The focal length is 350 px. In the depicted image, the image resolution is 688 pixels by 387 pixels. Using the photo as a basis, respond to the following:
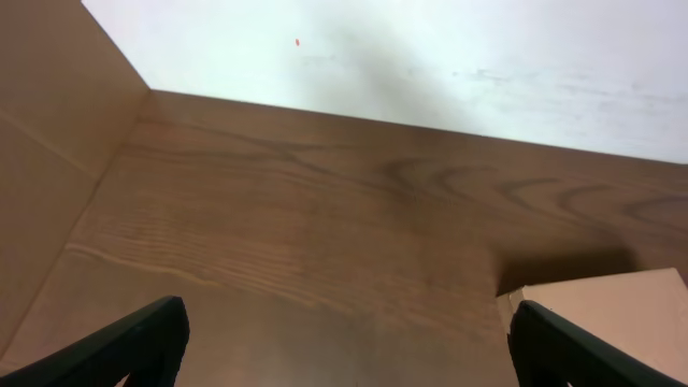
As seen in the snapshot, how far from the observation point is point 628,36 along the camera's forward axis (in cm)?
41.8

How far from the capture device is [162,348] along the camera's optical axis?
8.5cm

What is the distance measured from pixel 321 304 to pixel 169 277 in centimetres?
25.4

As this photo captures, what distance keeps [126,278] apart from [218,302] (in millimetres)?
166

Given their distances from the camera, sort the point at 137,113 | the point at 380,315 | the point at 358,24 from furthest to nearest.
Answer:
the point at 137,113 > the point at 380,315 > the point at 358,24

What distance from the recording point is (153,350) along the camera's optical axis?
8.1 cm

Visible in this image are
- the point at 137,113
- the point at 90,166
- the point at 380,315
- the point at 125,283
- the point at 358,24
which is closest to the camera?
the point at 358,24

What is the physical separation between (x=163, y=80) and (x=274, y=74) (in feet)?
0.840

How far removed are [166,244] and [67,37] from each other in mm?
362

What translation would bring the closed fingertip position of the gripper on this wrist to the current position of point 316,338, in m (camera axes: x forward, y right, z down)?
(0.419, -0.043, 0.179)

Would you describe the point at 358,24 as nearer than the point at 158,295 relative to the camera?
Yes

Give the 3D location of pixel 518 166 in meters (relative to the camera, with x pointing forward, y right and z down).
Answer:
(0.617, 0.306, -0.050)

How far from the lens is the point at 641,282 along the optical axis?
0.427 metres

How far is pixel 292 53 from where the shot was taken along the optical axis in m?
0.561

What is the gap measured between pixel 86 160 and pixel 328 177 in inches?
17.04

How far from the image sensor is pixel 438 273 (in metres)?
0.545

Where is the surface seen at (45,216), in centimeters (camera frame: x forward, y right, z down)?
(55.9, -48.8, 3.6)

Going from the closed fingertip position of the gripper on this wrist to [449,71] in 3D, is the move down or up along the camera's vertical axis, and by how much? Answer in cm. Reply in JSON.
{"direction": "up", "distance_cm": 22.0}

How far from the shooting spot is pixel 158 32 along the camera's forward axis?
583 mm

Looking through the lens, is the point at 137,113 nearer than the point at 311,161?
No

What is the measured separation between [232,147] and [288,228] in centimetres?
20.4

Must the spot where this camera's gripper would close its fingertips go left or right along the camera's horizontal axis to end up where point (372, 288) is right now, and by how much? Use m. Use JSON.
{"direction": "right", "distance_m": 0.041}

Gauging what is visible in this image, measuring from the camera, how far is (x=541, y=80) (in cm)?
50.4

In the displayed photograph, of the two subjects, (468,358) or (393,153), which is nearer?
(468,358)

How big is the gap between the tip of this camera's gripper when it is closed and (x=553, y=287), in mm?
431

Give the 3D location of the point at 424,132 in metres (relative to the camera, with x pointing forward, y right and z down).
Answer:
(0.658, 0.146, -0.116)

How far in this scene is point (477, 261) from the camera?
549mm
